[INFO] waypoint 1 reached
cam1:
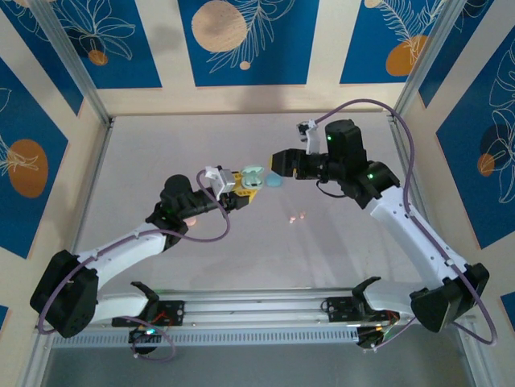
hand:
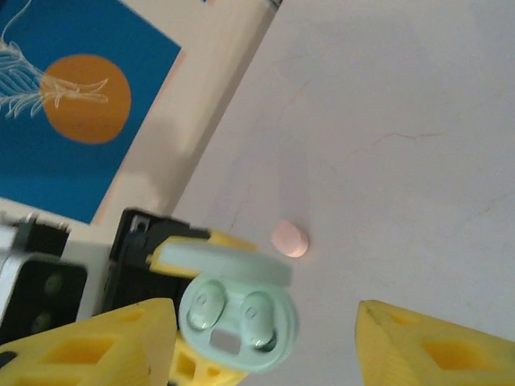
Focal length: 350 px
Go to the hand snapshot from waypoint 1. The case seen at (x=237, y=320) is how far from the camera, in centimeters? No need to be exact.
Seen from the camera, the case seen at (x=237, y=320) lies at a depth of 16 cm.

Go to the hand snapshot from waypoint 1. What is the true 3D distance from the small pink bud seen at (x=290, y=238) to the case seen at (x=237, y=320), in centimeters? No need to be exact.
Measured in 3D, the distance from the small pink bud seen at (x=290, y=238) to the case seen at (x=237, y=320) is 33 cm.

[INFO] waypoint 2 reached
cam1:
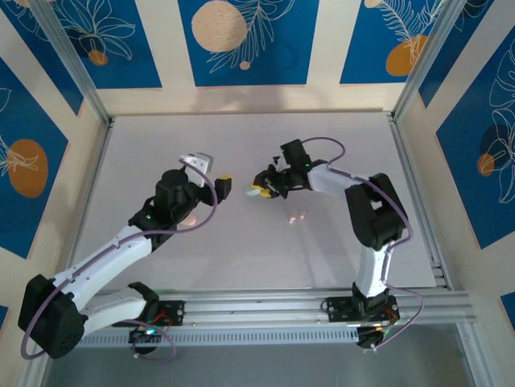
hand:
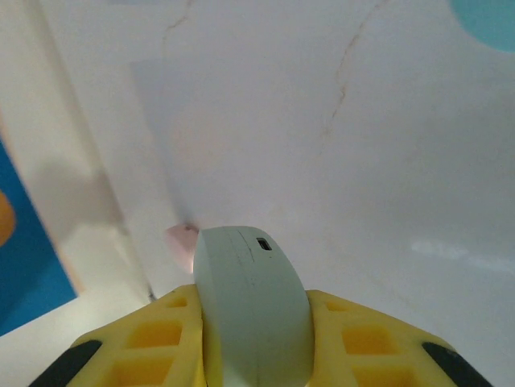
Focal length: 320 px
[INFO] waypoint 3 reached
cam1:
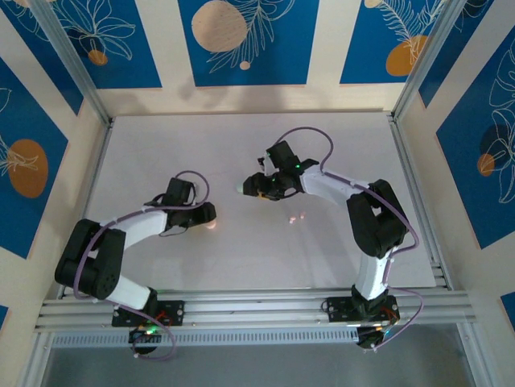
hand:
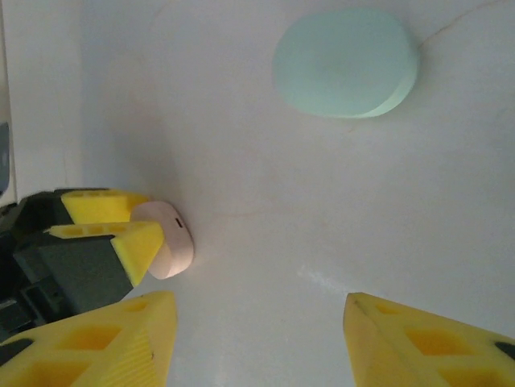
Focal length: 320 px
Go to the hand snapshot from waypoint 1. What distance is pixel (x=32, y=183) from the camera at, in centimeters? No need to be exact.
The distance from the camera to pixel (x=32, y=183) is 64 cm.

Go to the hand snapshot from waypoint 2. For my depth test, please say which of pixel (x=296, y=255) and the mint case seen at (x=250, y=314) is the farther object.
Between pixel (x=296, y=255) and the mint case seen at (x=250, y=314), the object deeper in the scene is pixel (x=296, y=255).

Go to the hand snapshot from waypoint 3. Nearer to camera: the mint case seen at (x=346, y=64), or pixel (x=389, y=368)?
In the comparison between the mint case seen at (x=346, y=64) and pixel (x=389, y=368), the closer to the camera is pixel (x=389, y=368).

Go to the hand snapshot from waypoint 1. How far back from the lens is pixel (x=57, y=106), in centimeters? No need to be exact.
The distance from the camera to pixel (x=57, y=106) is 63 cm.

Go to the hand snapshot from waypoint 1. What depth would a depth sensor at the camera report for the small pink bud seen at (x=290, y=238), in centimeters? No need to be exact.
Seen from the camera, the small pink bud seen at (x=290, y=238) lies at a depth of 48 cm.

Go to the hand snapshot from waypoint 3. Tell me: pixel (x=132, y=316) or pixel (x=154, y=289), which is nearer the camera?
Comparing how far pixel (x=132, y=316) and pixel (x=154, y=289) are from the camera, the nearer is pixel (x=132, y=316).

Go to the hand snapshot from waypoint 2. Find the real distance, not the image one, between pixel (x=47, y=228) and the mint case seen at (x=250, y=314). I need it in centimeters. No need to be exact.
From pixel (x=47, y=228) to the mint case seen at (x=250, y=314) it is 65 cm.

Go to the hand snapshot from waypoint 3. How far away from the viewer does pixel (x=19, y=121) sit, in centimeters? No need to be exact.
Looking through the camera, pixel (x=19, y=121) is about 47 cm away.

